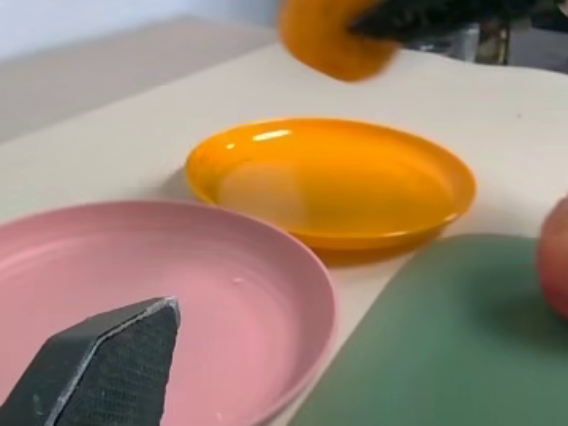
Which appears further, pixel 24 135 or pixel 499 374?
pixel 24 135

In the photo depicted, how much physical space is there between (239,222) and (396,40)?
0.418 ft

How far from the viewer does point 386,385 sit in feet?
0.861

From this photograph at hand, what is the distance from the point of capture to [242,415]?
0.242 metres

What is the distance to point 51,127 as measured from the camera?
1.793 ft

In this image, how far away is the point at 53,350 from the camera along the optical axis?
7.6cm

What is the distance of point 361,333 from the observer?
0.969 feet

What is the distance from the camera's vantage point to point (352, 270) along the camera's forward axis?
1.142 feet

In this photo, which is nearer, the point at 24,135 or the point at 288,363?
the point at 288,363

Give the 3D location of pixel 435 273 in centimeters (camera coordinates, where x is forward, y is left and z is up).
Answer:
(34.4, -8.6, -3.4)

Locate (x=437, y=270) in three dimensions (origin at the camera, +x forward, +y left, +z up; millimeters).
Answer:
(347, -87, -32)

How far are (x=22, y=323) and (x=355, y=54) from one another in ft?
0.686

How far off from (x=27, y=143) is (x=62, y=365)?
0.478 m

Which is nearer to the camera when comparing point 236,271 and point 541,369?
point 541,369

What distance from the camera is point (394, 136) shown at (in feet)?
1.652

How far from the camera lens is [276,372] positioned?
10.45 inches

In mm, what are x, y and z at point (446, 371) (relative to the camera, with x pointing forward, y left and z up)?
(271, -73, -71)

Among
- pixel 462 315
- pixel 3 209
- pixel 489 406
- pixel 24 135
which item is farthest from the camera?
pixel 24 135

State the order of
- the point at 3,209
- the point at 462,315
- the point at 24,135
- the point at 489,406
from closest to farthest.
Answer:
1. the point at 489,406
2. the point at 462,315
3. the point at 3,209
4. the point at 24,135

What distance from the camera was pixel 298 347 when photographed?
0.910 ft

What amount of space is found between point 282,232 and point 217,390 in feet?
0.345

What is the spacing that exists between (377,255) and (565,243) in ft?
0.377

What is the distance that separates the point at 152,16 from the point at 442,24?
2.288 ft
